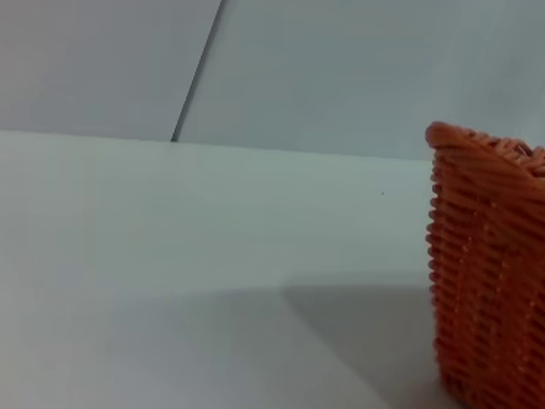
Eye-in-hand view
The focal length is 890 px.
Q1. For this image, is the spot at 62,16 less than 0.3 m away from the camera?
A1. no

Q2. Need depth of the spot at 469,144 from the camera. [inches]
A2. 13.2 in from the camera.

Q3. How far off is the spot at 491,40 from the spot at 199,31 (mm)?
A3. approx 280 mm

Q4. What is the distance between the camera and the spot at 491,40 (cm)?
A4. The spot at 491,40 sits about 71.1 cm away.

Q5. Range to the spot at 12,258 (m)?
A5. The camera is 0.380 m from the spot at 12,258.

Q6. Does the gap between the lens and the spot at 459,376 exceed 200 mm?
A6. yes

